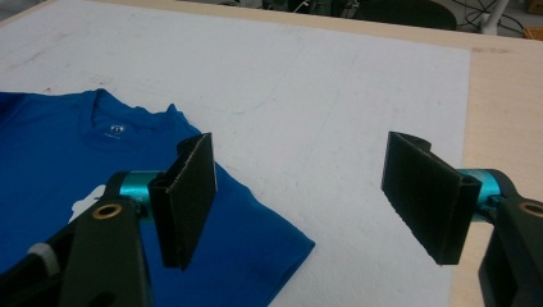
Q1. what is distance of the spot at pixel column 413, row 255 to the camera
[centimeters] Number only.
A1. 18.8

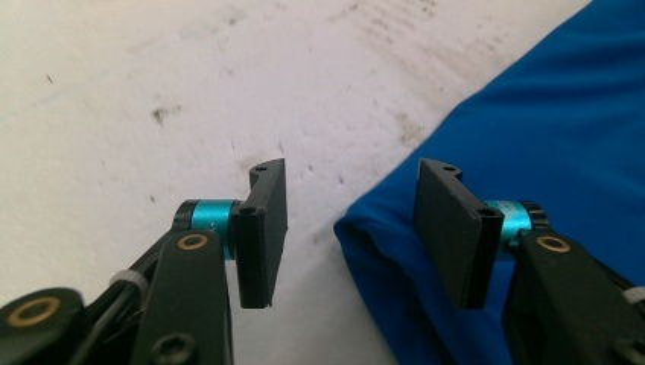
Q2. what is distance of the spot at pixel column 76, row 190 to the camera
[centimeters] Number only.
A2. 12.9

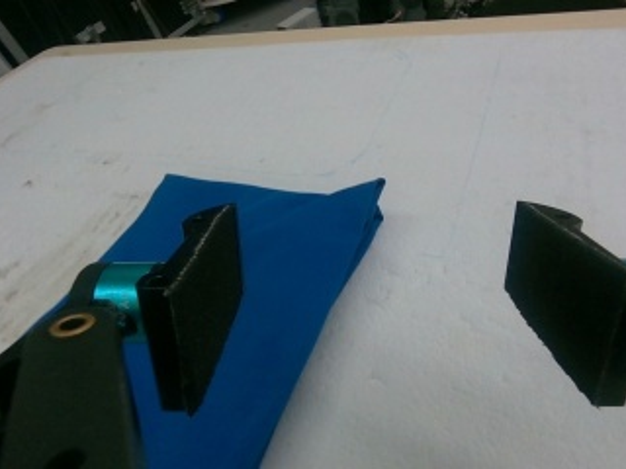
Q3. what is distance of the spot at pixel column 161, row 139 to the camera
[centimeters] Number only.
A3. 37.7

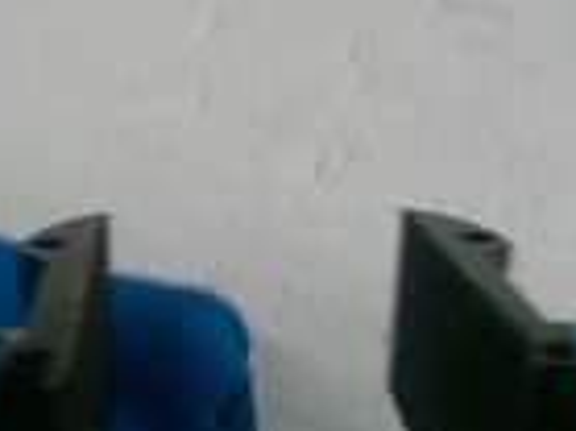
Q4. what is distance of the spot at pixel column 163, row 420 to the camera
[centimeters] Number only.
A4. 11.2

